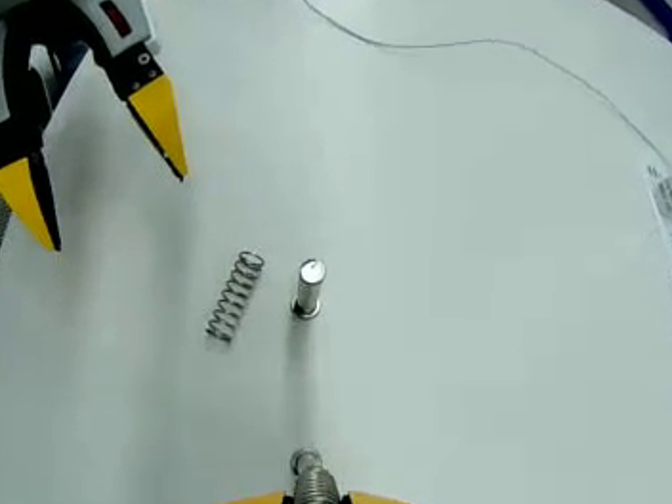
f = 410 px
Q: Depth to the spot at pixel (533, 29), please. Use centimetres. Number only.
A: 41.0
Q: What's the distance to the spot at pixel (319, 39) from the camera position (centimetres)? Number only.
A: 33.2
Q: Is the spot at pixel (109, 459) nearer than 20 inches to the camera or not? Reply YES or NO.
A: YES
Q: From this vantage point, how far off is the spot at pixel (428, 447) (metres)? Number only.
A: 0.206
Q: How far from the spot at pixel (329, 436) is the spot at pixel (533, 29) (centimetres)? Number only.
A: 50.6
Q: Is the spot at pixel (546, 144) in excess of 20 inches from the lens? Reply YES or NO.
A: NO
